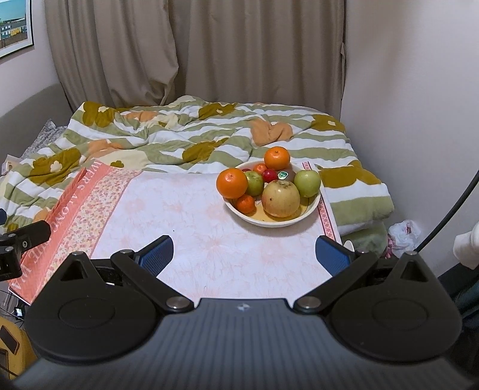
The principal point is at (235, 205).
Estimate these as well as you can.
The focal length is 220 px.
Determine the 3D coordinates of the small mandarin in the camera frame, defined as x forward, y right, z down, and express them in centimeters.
[41.7, 0.7, 3.6]
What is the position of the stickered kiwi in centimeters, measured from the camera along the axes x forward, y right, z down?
[45.8, 8.9, -1.9]
